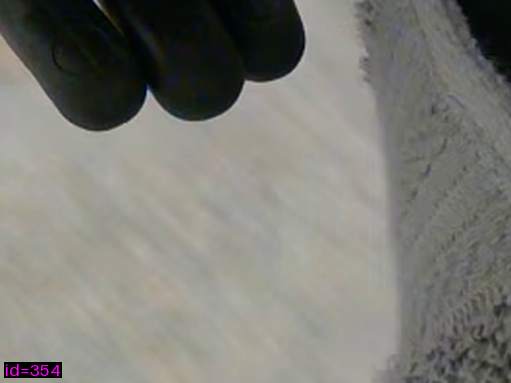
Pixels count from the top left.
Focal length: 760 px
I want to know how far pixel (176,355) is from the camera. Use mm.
568 mm
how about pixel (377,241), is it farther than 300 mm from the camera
Yes
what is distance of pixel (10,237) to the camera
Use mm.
557 mm
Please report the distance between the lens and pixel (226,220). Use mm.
573 mm
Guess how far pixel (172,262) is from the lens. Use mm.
568 mm
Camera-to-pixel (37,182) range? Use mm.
559 mm
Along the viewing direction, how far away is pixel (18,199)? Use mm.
557 mm
